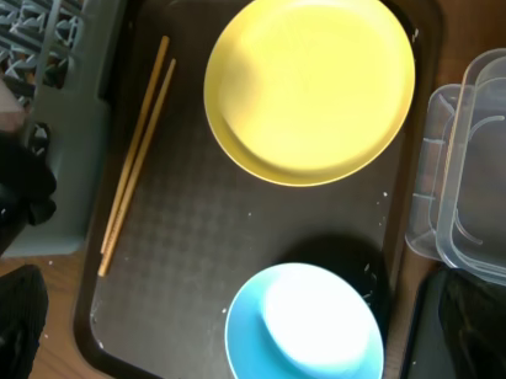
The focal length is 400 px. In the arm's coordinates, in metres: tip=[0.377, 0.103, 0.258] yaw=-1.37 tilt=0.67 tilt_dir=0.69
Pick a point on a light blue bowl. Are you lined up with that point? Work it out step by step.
Light blue bowl: pixel (259, 361)
Spot straight below the gripper: (349, 242)
Error right in the picture ≈ -0.077 m
Error up in the picture ≈ -0.101 m
Picture right, in the arm's axes = (cos(yaw), sin(yaw)) = (cos(-1.37), sin(-1.37)) = (0.199, -0.980)
Picture up, in the arm's axes = (-sin(yaw), cos(yaw)) = (0.980, 0.199)
Move = error right × picture right + error up × picture up = -0.077 × (0.199, -0.980) + (-0.101) × (0.980, 0.199) = (-0.114, 0.055) m
Target = tip + move = (0.377, 0.103) + (-0.114, 0.055) = (0.263, 0.158) m
Distance to move = √((-0.114)² + 0.055²) = 0.127 m
Lined up (within 0.02 m)? 0.127 ≥ 0.02, so no
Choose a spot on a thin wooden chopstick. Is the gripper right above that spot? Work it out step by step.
Thin wooden chopstick: pixel (169, 76)
Spot straight below the gripper: (349, 242)
Error right in the picture ≈ -0.176 m
Error up in the picture ≈ 0.165 m
Picture right, in the arm's axes = (cos(yaw), sin(yaw)) = (cos(-1.37), sin(-1.37)) = (0.199, -0.980)
Picture up, in the arm's axes = (-sin(yaw), cos(yaw)) = (0.980, 0.199)
Move = error right × picture right + error up × picture up = -0.176 × (0.199, -0.980) + 0.165 × (0.980, 0.199) = (0.127, 0.205) m
Target = tip + move = (0.377, 0.103) + (0.127, 0.205) = (0.504, 0.308) m
Distance to move = √(0.127² + 0.205²) = 0.241 m
Lined up (within 0.02 m)? 0.241 ≥ 0.02, so no
